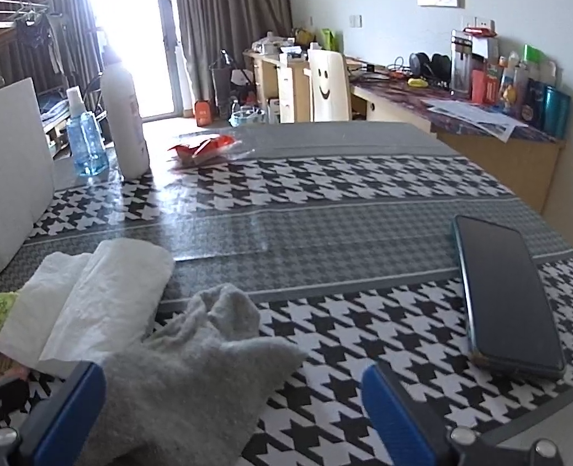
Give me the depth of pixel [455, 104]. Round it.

83 cm.

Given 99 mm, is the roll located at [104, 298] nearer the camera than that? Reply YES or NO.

NO.

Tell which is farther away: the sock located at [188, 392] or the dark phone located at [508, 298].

The dark phone.

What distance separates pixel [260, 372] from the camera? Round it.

15 cm.

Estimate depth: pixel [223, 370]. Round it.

14 cm.

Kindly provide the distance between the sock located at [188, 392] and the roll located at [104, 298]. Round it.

9 cm.

